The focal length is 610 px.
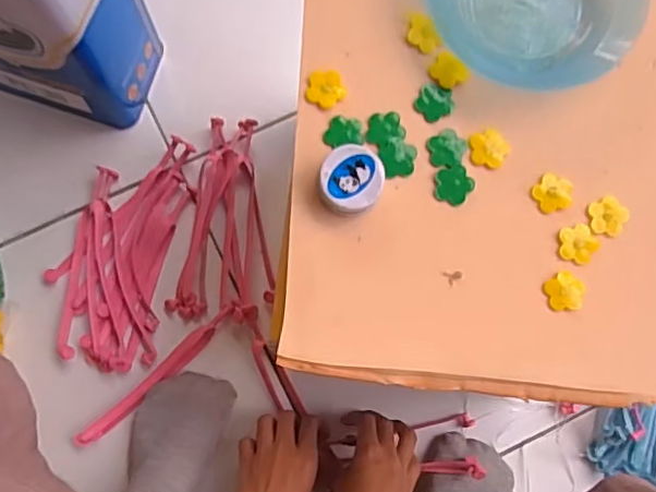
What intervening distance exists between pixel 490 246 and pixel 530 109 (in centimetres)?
8.7

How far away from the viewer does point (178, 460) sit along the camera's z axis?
513mm

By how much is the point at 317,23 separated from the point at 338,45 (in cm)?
1.8

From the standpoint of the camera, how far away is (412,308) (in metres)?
0.361

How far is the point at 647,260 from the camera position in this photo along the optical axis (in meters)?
0.365

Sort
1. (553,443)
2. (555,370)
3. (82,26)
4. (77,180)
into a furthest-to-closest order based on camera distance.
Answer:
(77,180)
(553,443)
(82,26)
(555,370)

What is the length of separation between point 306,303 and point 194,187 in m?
0.302

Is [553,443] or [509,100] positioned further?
[553,443]

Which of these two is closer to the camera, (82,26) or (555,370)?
(555,370)

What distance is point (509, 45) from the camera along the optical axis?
1.287ft

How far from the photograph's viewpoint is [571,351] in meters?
0.355

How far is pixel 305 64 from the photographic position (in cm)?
38.9

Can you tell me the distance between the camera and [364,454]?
485 mm

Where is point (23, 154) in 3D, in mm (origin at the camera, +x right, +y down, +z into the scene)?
(-304, -88, 624)

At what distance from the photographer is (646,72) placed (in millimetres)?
393

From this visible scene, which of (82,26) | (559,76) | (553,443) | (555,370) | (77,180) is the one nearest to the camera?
(555,370)

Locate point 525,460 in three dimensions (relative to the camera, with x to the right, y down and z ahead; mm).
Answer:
(192, 210, 572)

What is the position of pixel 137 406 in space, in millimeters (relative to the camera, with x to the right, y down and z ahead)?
(-180, 153, 559)

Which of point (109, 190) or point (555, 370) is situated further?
point (109, 190)

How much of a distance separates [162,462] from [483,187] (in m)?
0.352

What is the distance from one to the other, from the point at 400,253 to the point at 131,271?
0.325 metres

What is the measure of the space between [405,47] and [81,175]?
0.387 m

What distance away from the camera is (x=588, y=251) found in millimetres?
368
